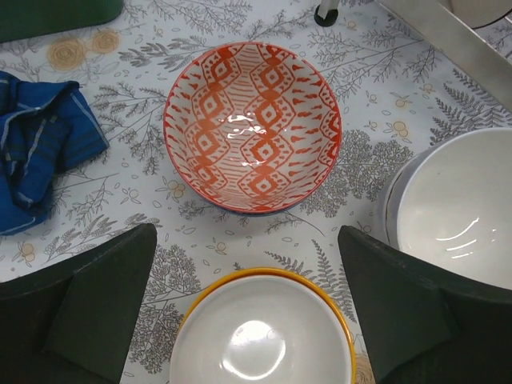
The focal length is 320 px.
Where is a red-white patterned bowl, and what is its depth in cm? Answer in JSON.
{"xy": [253, 119], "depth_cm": 25.1}
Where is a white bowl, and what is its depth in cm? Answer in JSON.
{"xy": [262, 328], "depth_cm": 24.2}
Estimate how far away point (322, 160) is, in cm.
21.3
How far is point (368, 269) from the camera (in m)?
0.115
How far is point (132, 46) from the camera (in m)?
0.316
